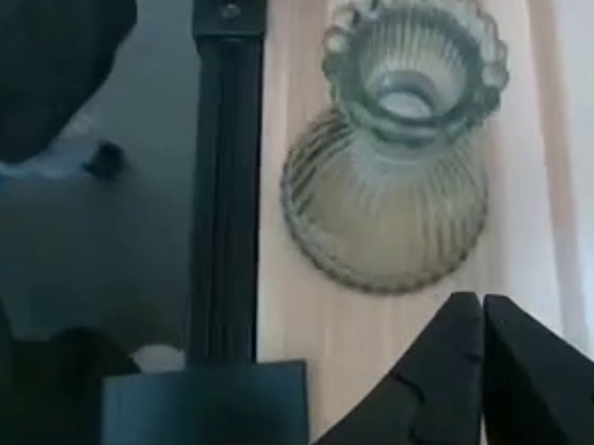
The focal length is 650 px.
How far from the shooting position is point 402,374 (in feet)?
0.243

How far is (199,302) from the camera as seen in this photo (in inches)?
8.32

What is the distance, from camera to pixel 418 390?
6.9cm

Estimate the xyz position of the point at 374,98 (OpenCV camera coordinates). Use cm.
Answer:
(1.7, -2.6, 13.7)

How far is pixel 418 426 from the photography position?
62 mm

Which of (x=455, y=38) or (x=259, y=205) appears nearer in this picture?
(x=455, y=38)

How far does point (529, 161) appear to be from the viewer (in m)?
0.218

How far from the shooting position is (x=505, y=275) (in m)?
0.209

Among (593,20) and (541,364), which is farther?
(593,20)

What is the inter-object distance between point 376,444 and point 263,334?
0.492ft

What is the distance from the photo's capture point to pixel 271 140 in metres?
0.225

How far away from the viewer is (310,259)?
0.697ft

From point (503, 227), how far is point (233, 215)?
90 mm

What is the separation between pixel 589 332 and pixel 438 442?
0.166 m

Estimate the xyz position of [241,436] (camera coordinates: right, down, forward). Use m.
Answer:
(-0.015, 0.062, 0.197)

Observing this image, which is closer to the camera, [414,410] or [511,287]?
[414,410]

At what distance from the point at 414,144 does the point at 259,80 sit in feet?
0.356
